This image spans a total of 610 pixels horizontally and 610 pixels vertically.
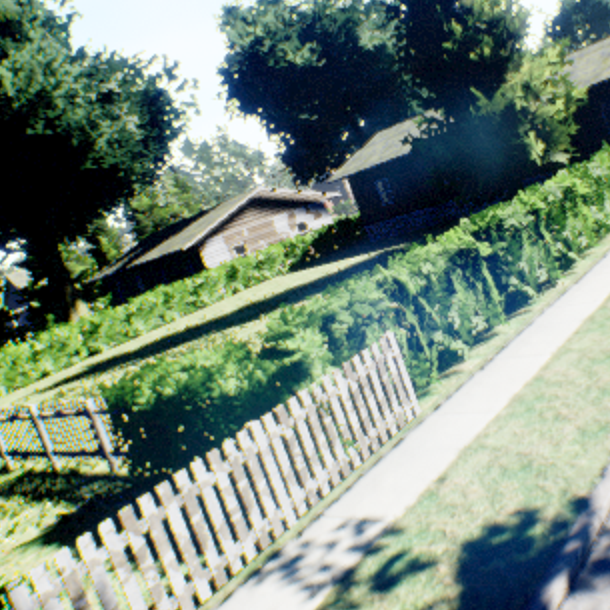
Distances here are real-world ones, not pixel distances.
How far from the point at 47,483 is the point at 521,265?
33.3 feet

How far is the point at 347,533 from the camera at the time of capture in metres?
7.00

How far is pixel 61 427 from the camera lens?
14.4 meters

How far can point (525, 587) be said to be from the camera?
4989mm

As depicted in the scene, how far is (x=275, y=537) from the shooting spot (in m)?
7.68

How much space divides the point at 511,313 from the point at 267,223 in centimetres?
3375

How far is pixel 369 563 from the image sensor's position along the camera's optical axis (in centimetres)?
628

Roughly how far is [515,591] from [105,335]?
102ft

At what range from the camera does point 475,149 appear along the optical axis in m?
27.7

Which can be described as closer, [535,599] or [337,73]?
[535,599]

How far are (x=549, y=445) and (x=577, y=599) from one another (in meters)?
2.21

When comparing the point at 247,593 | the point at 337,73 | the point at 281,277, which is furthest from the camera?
the point at 337,73

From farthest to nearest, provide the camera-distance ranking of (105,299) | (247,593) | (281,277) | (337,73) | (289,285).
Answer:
1. (105,299)
2. (337,73)
3. (281,277)
4. (289,285)
5. (247,593)

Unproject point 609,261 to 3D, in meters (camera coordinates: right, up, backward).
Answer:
(6.66, 0.93, -13.12)

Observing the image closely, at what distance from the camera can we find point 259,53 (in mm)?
50629

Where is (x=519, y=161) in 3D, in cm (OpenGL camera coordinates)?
(983, 664, -2778)

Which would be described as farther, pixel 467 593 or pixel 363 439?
pixel 363 439

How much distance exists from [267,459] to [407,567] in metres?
2.26

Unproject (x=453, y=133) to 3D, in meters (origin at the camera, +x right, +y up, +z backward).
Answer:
(6.78, 7.96, -28.13)

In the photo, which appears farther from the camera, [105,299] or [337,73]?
[105,299]

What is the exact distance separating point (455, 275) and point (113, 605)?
675cm

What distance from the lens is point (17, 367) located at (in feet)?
104

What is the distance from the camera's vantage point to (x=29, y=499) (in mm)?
13584
